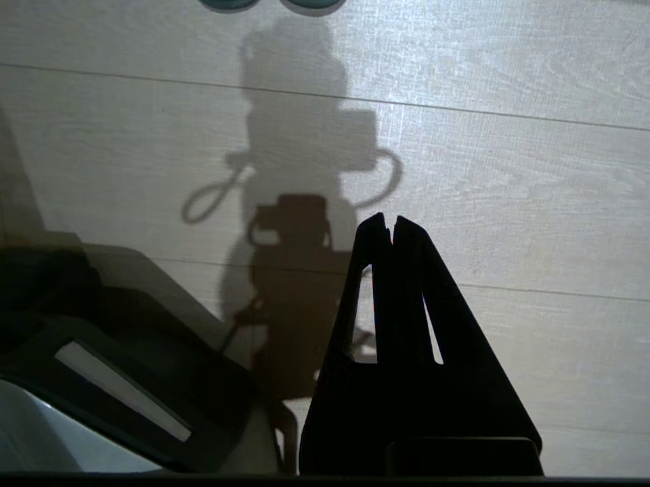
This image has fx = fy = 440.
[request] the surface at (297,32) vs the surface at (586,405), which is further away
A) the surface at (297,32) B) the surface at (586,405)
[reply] B) the surface at (586,405)
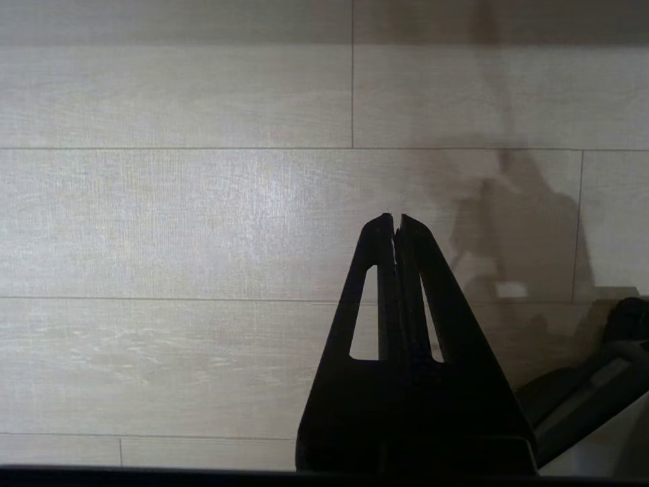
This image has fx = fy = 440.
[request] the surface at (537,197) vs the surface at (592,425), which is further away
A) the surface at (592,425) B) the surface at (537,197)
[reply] B) the surface at (537,197)
